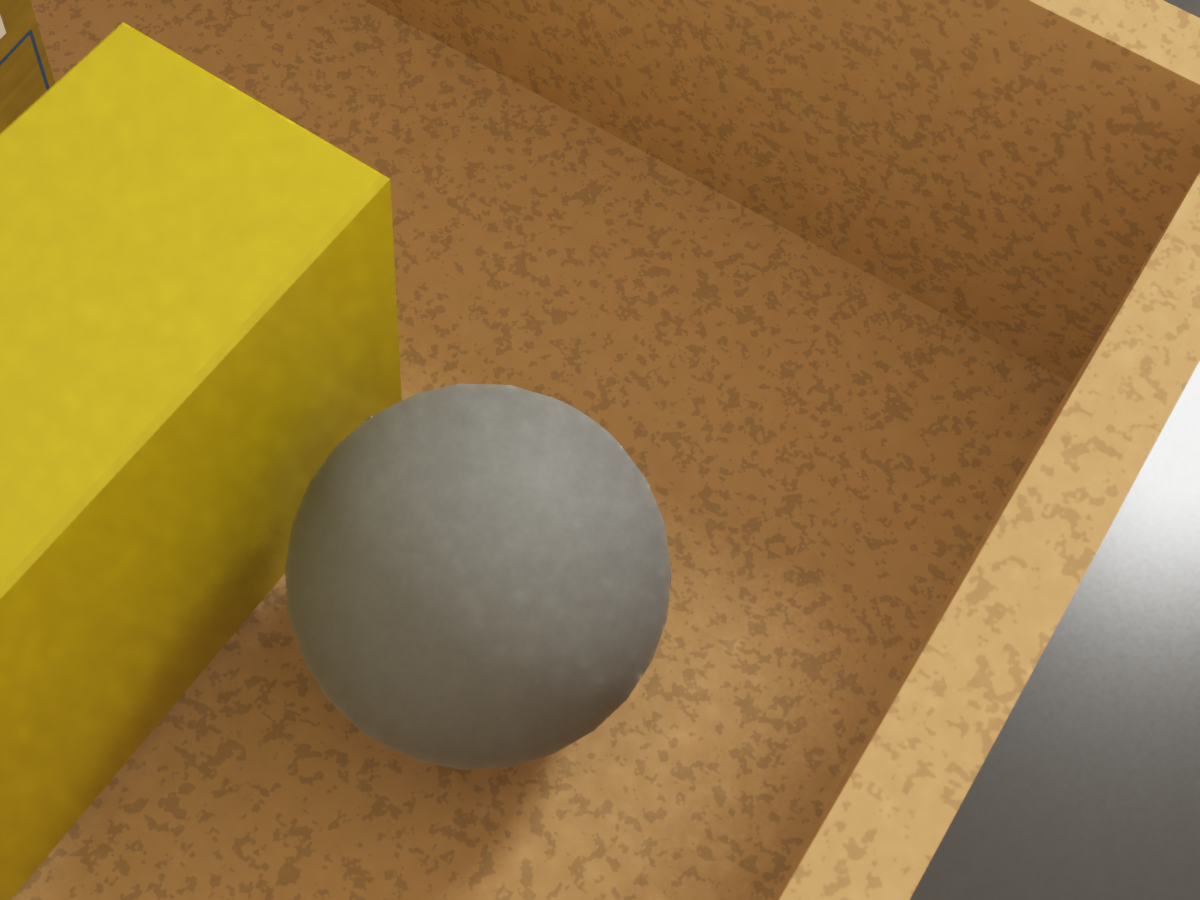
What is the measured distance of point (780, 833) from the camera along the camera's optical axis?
0.829ft

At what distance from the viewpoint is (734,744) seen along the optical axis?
259 mm

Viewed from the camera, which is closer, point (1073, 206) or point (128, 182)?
point (128, 182)

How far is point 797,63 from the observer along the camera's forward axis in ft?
0.893

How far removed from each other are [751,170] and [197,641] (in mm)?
123

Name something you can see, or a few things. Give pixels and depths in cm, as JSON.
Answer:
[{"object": "ball", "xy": [478, 576], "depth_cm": 21.4}]

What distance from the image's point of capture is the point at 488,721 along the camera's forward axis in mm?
221

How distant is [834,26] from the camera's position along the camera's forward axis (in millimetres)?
262

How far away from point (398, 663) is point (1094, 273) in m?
0.127

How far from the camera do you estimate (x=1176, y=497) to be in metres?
0.290

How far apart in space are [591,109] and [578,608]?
0.402ft

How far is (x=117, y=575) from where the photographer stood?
0.702ft

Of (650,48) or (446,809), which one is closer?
(446,809)

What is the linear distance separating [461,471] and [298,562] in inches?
1.05

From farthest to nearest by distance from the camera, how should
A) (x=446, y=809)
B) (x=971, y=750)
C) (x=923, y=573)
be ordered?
(x=923, y=573) → (x=446, y=809) → (x=971, y=750)

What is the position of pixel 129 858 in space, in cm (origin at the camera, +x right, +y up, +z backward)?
(-6.6, -5.7, -24.4)

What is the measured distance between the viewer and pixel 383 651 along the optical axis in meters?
0.218

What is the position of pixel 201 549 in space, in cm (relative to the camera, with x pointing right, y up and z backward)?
(-5.3, -1.3, -23.3)
